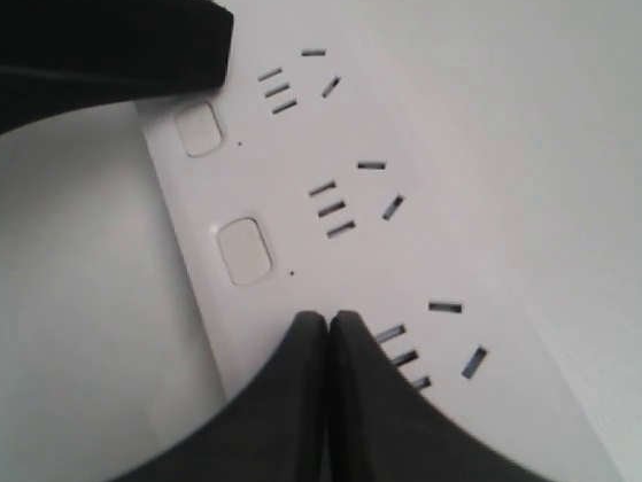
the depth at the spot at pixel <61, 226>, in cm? 17.8 centimeters.
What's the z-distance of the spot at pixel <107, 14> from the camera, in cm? Its depth is about 12.7 centimeters.
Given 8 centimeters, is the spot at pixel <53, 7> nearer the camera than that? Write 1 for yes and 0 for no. 0
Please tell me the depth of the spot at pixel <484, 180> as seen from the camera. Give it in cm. The spot at pixel <484, 180> sits about 16.1 centimeters away.
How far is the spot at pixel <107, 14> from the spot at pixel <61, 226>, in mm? Approximately 77 millimeters.
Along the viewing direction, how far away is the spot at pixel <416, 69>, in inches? Estimated at 7.0 inches.
